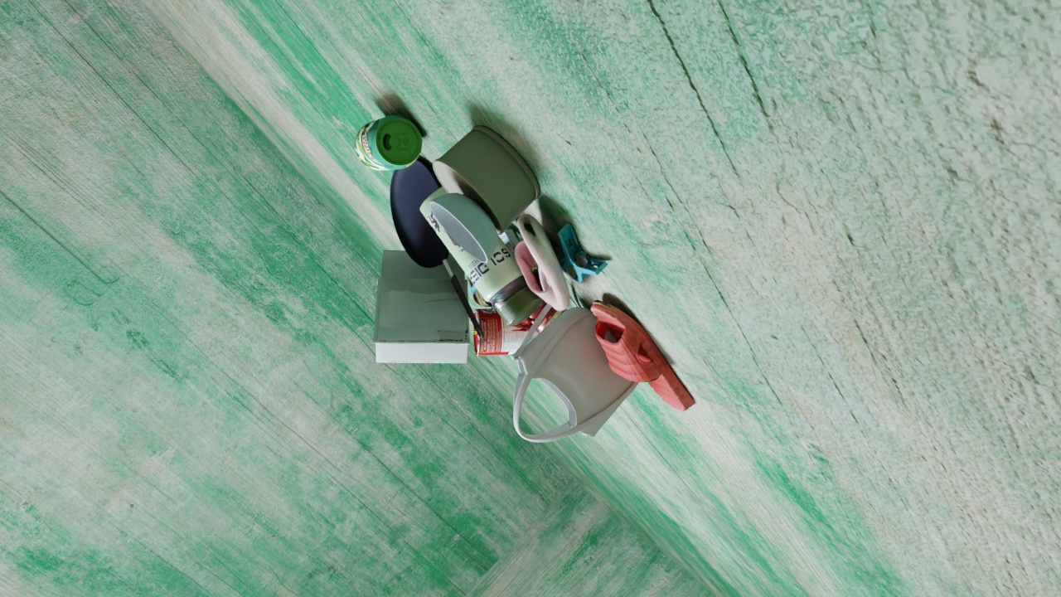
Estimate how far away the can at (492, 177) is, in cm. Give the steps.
Edges: (455, 144), (522, 212)
True size across the view ≈ 12.5 cm
Size in pixels = √((522 − 455)² + (212 − 144)²) = 95 px
Focal length ≈ 760 px
Distance from the camera = focal length × true size / size in pixels = 760 × 12.5 / 95 = 100.0 cm
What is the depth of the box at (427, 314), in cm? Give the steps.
Edges: (400, 250), (400, 363)
True size across the view ≈ 21.4 cm
Size in pixels = 363 − 250 = 113 px
Distance from the camera = focal length × true size / size in pixels = 760 × 21.4 / 113 = 143.9 cm
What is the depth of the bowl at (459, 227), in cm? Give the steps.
Edges: (441, 194), (490, 258)
True size across the view ≈ 10.3 cm
Size in pixels = √((490 − 441)² + (258 − 194)²) = 81 px
Distance from the camera = focal length × true size / size in pixels = 760 × 10.3 / 81 = 96.6 cm
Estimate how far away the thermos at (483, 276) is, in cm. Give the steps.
Edges: (438, 189), (525, 318)
True size across the view ≈ 23.8 cm
Size in pixels = √((525 − 438)² + (318 − 189)²) = 156 px
Distance from the camera = focal length × true size / size in pixels = 760 × 23.8 / 156 = 115.9 cm
